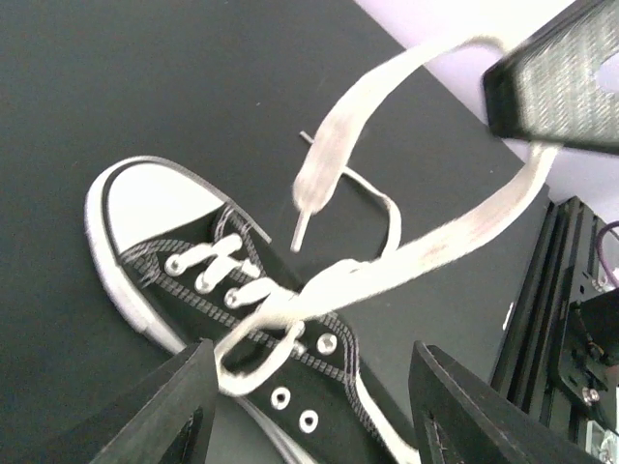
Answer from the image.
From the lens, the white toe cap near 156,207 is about 20 cm away.
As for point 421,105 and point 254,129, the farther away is point 421,105.
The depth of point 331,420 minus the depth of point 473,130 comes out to -39 cm.
